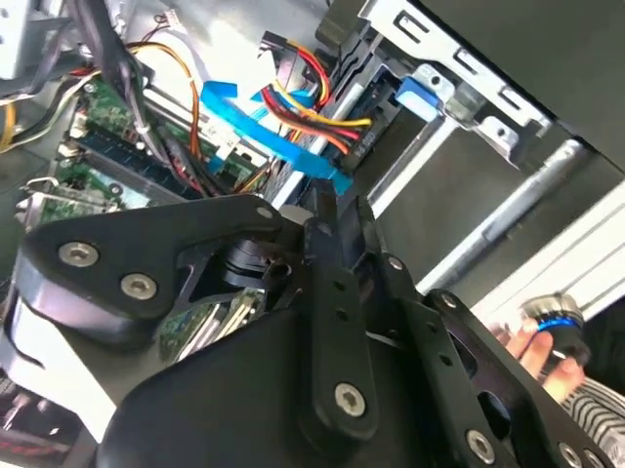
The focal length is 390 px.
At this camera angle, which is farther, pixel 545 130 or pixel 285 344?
pixel 545 130

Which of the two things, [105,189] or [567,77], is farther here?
[105,189]

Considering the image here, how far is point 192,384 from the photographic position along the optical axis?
6.1 centimetres

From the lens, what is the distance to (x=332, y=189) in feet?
0.481

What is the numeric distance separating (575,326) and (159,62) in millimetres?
456

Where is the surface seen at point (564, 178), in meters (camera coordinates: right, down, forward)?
(0.100, -0.021, 0.151)

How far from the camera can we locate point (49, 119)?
0.978ft

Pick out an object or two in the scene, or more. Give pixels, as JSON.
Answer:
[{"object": "blue disk wire", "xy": [283, 141]}]

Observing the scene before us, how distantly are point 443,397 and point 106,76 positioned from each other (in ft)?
0.733

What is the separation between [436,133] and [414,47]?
0.041 metres

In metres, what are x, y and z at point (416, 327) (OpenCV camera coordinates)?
(0.025, 0.022, 0.090)

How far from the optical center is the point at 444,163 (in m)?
0.266

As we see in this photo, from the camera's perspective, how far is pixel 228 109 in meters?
0.177

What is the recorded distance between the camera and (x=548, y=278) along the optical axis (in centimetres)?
39.7

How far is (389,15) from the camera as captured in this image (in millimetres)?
125

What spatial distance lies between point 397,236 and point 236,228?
7.70 inches

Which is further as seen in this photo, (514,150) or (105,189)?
(105,189)

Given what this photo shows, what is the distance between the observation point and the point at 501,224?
16.7 cm
